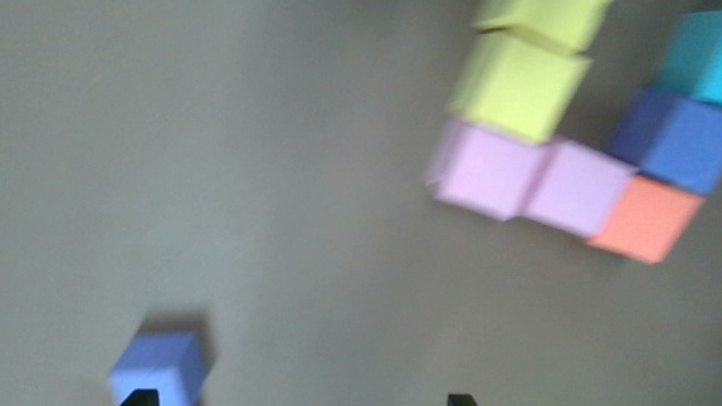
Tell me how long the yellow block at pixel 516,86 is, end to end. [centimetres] 8.7 centimetres.
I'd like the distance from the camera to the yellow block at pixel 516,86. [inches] 13.6 inches.
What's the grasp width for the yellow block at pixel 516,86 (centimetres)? 6.0 centimetres.
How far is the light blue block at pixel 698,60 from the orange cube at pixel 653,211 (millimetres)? 114 millimetres.
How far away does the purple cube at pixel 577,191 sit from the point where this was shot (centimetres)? 37.2 centimetres.
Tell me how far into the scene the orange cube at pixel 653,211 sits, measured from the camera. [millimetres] 380 millimetres.
